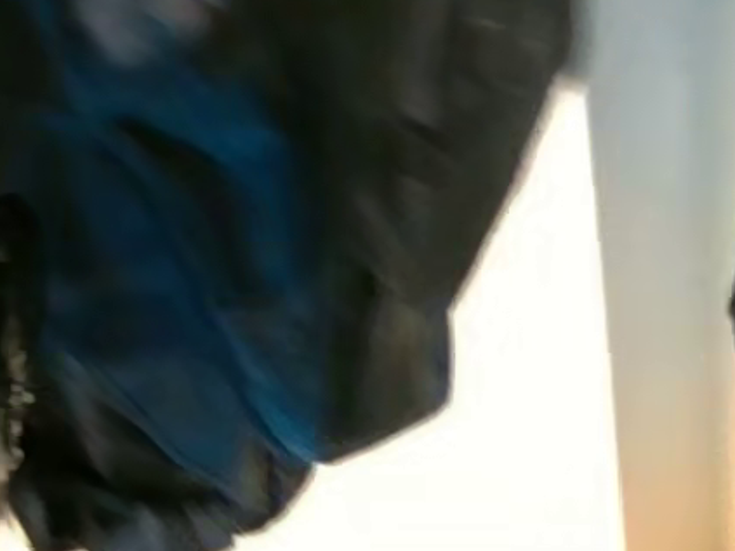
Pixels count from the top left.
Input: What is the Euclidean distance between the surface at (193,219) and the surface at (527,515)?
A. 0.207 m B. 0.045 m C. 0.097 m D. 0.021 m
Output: A
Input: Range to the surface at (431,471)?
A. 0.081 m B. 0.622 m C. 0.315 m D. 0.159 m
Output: C
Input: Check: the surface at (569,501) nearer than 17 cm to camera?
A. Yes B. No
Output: B
